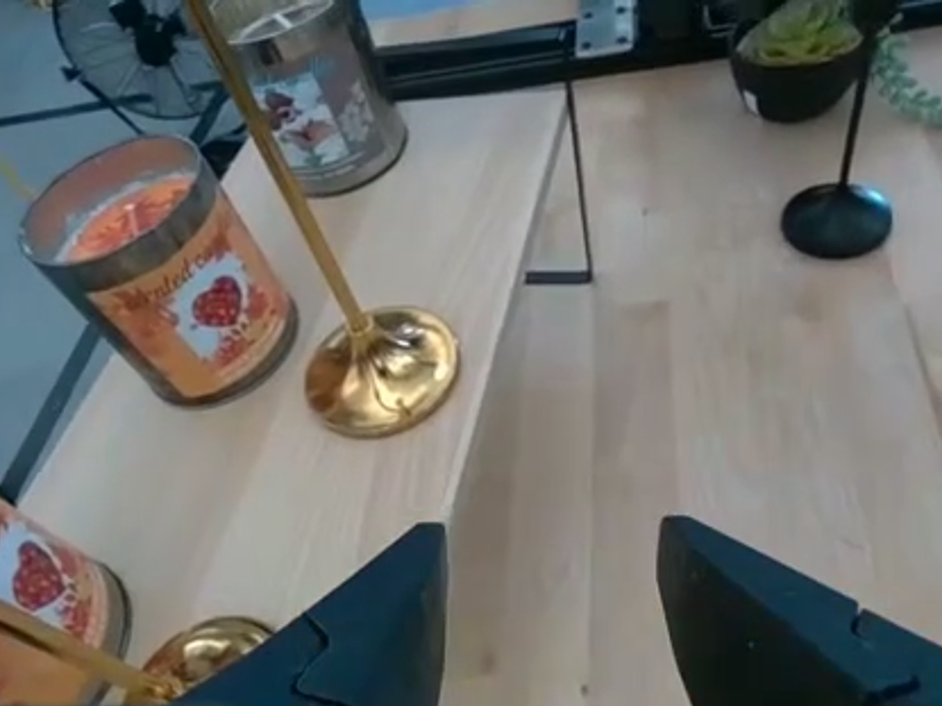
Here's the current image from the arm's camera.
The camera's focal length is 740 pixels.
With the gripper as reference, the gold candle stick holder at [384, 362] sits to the left.
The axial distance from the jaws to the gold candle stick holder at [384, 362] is 18.5 cm.
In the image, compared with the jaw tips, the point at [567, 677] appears lower.
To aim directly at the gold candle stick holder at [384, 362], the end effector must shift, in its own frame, down.
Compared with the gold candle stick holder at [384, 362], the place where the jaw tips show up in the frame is lower.
